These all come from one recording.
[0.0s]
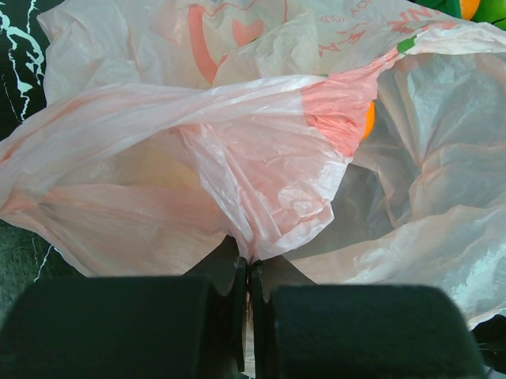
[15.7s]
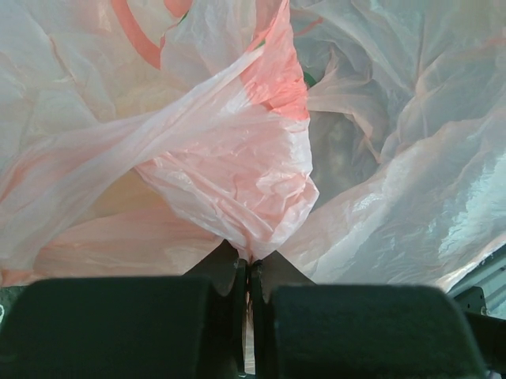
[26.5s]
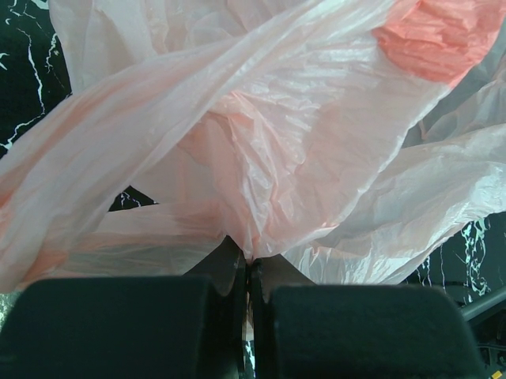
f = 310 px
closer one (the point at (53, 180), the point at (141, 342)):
The point at (141, 342)
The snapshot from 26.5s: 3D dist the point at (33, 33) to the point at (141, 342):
22 cm
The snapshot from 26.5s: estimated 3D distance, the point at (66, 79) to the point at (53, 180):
8 cm
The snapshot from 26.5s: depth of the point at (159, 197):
18 cm
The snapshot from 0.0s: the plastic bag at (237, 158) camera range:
12 cm
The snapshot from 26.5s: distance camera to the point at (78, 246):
16 cm
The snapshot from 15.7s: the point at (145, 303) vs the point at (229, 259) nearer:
The point at (145, 303)
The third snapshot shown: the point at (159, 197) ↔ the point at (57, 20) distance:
12 cm
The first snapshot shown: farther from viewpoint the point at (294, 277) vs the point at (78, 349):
The point at (294, 277)
